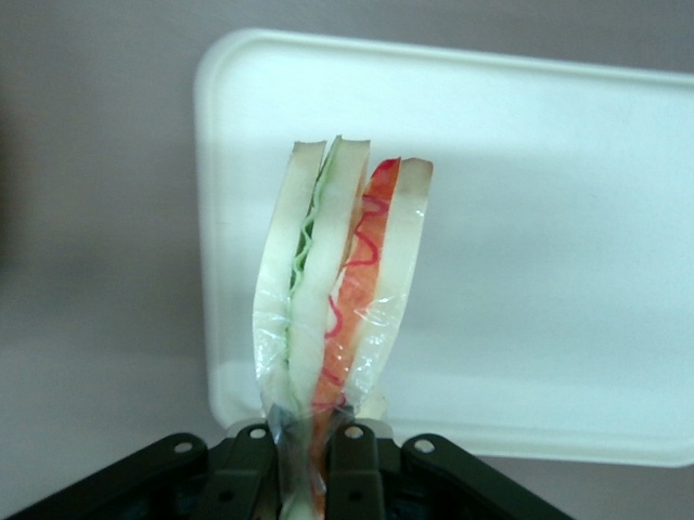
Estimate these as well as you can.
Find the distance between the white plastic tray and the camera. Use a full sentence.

The camera sees the white plastic tray at a depth of 0.278 meters.

